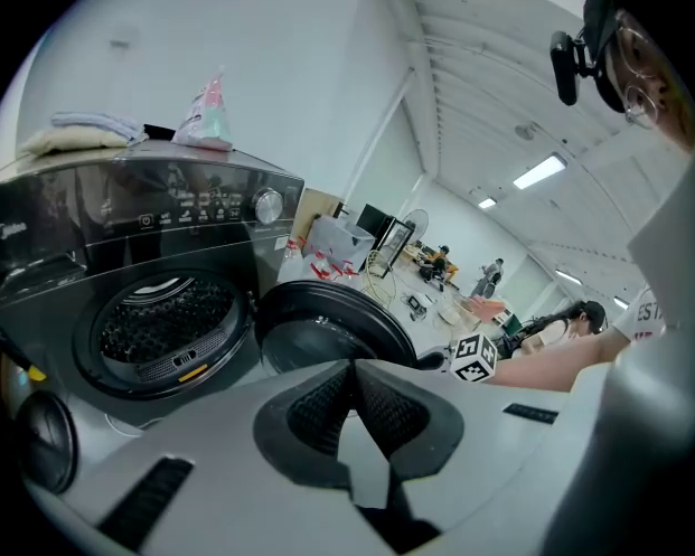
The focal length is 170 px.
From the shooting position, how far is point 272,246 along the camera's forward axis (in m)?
0.376

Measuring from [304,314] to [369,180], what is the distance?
2483 mm

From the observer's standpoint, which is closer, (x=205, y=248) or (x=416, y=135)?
(x=205, y=248)

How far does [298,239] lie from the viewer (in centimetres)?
114.5

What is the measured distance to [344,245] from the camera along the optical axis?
1470 millimetres

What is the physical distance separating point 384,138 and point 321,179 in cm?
133.0

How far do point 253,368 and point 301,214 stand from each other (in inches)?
49.55

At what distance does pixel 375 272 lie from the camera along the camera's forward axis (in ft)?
9.900

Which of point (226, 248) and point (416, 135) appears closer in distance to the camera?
point (226, 248)

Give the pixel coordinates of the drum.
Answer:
(167, 317)

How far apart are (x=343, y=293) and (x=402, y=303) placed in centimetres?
244.3

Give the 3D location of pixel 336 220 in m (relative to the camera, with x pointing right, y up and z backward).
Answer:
(-0.117, 0.595, -1.700)

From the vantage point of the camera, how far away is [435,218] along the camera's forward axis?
489.3 centimetres

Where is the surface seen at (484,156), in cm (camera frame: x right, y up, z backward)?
(243.7, 219.5, -212.0)

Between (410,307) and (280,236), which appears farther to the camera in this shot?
(410,307)

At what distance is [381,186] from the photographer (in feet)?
8.790

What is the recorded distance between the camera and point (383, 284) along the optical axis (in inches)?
108.88

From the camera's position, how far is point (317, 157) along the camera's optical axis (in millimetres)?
1150
